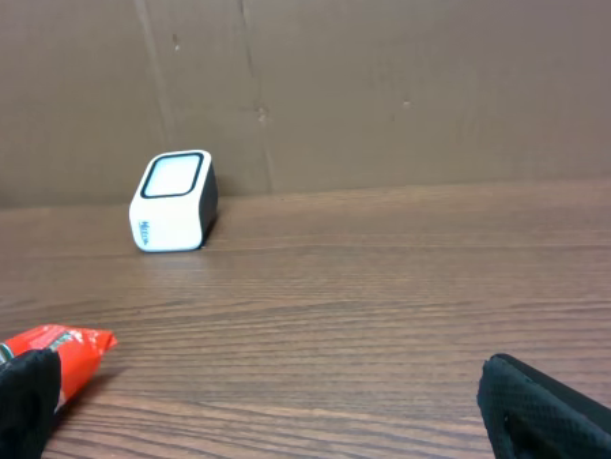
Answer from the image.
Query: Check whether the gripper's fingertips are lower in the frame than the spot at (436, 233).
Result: Yes.
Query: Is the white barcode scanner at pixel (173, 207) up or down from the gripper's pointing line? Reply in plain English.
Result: You'd move down.
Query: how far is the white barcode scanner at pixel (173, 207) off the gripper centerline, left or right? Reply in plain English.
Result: I'd say 11.6 centimetres to the left.
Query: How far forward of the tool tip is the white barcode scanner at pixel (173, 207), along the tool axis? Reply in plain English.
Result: 39.8 centimetres along the approach axis.
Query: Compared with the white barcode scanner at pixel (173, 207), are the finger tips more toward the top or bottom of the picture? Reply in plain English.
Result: The finger tips are nearer the bottom of the picture than the white barcode scanner at pixel (173, 207).
